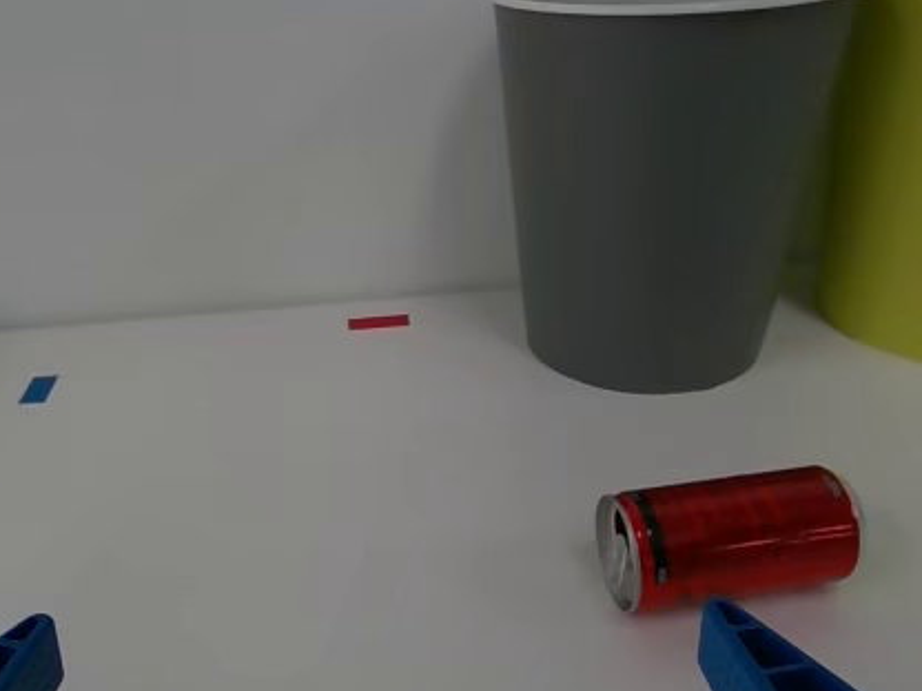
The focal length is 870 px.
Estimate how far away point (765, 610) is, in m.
0.381
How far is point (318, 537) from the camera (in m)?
0.444
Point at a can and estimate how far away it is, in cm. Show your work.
Position in the image: (728, 537)
Edges: (602, 559), (858, 519)
Size in pixels = √((858 - 602)² + (559 - 519)²) = 259 px
Physical size ≈ 10.8 cm
Distance = focal length · physical size / size in pixels = 870 · 10.8 / 259 = 36.3 cm
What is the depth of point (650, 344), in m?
0.517
